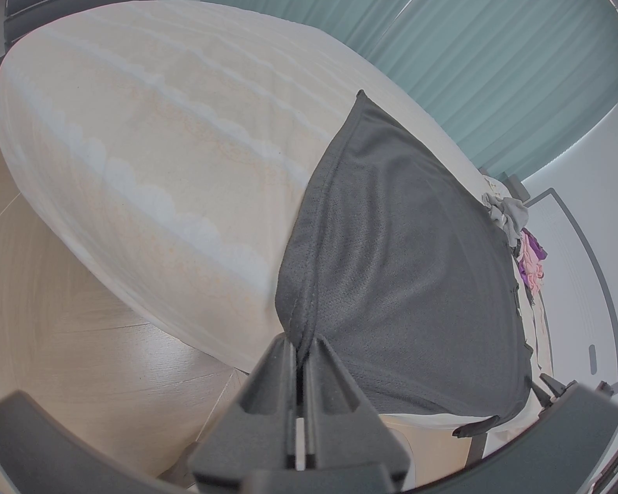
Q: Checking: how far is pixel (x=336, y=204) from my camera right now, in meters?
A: Pixel (x=336, y=204) sits about 0.144 m away.
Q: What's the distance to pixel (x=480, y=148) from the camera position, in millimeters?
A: Pixel (x=480, y=148) sits about 1269 mm away.
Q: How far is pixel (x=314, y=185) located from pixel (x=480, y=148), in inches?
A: It's about 77.8 in.
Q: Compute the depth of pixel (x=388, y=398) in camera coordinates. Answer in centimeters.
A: 12.2 cm from the camera.
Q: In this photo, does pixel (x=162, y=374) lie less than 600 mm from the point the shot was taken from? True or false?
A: True
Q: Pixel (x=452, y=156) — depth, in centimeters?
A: About 59.1 cm.
